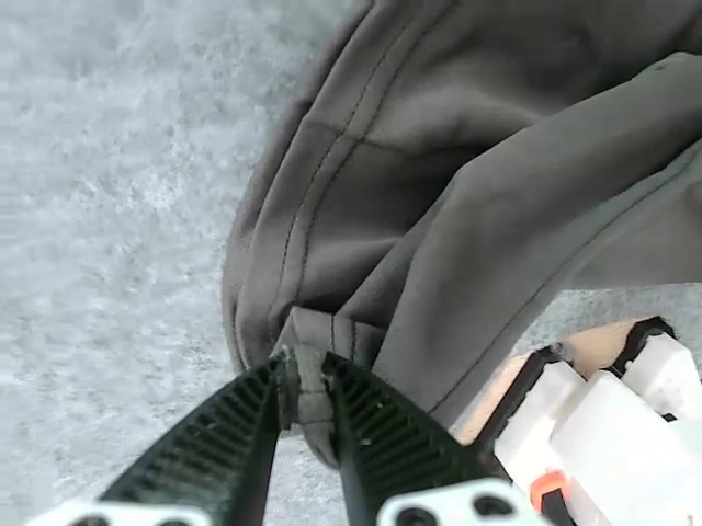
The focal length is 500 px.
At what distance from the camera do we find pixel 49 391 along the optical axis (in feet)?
0.572

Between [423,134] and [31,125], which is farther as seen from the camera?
[423,134]

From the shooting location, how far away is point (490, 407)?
233mm

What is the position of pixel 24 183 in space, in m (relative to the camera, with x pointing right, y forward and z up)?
(-0.087, 0.138, 0.021)

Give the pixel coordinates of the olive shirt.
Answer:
(461, 164)

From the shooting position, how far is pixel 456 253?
140 millimetres

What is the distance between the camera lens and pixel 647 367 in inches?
9.01

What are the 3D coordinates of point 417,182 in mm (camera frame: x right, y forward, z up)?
(24, 153, 23)

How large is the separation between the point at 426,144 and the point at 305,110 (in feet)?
0.123

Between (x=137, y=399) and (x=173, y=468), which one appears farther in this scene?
(x=137, y=399)

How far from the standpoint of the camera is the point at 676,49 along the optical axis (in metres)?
0.162

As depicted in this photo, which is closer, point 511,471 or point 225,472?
point 225,472

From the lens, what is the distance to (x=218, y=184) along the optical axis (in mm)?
150

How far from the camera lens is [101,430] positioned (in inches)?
7.42

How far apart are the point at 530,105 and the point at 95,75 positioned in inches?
4.81

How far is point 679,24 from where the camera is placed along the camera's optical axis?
15.8 centimetres

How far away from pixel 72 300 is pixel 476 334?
12.5 cm

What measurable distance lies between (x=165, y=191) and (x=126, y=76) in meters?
0.033
